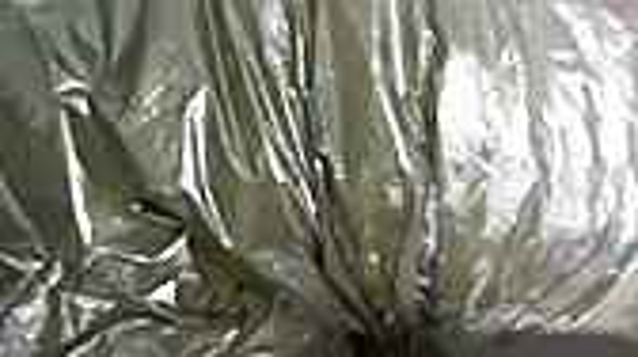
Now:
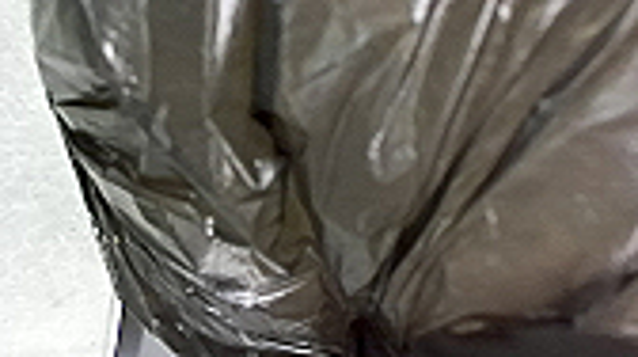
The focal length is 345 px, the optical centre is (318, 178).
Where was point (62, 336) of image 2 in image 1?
out of view
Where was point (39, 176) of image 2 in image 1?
out of view
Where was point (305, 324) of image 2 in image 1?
out of view
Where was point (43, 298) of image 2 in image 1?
out of view
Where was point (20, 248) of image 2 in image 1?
out of view
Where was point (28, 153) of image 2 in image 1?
out of view
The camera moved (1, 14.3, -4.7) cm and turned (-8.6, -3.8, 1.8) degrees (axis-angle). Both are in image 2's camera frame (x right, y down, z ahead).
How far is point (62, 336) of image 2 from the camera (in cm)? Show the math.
Match in image 1: out of view, so can't triangulate
Estimated depth ≈ 54.8 cm
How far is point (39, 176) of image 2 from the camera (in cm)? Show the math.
Match in image 1: out of view, so can't triangulate
Estimated depth ≈ 50.4 cm
